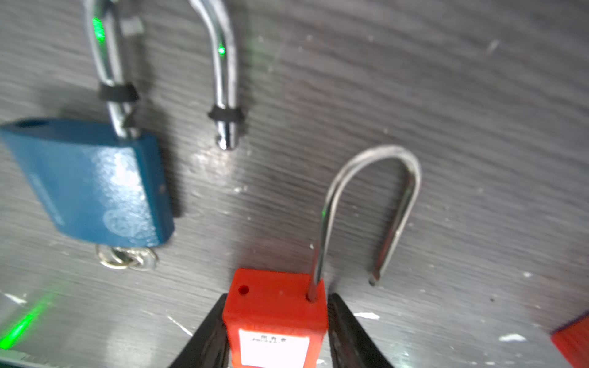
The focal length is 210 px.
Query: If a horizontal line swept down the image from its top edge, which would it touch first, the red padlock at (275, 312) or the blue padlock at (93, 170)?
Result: the blue padlock
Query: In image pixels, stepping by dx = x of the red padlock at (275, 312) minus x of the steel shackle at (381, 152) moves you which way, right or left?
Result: left
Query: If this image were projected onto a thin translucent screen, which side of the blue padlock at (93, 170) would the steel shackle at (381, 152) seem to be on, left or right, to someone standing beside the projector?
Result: right
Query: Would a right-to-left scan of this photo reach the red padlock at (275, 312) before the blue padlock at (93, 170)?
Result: yes
